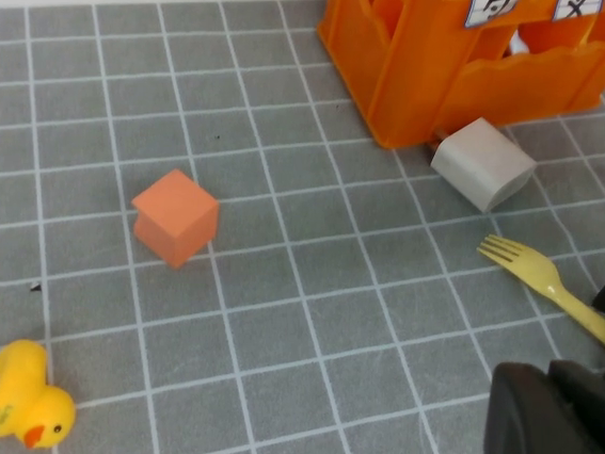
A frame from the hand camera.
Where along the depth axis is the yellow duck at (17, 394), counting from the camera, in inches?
Looks like 11.7 in.

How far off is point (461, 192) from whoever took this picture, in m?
About 0.464 m.

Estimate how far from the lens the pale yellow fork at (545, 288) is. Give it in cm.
That's 43.2 cm.

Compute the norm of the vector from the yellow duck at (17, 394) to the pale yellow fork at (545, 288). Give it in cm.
About 32.5 cm apart.

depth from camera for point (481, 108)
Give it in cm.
Roughly 47.6 cm from the viewpoint.

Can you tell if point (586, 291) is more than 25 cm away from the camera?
yes

